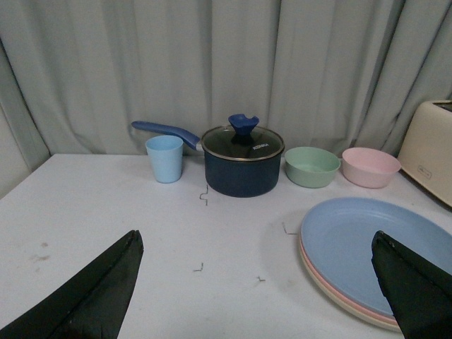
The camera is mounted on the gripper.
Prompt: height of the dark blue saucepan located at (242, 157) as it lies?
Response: roughly 13.9 centimetres

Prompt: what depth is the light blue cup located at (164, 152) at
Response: roughly 55.6 centimetres

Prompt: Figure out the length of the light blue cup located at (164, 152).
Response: roughly 10.3 centimetres

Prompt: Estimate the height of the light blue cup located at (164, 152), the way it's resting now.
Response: roughly 8.5 centimetres

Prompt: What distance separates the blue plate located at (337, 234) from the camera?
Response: roughly 45.9 centimetres

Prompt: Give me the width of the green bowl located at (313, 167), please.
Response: roughly 10.9 centimetres

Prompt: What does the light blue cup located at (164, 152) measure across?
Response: roughly 6.6 centimetres

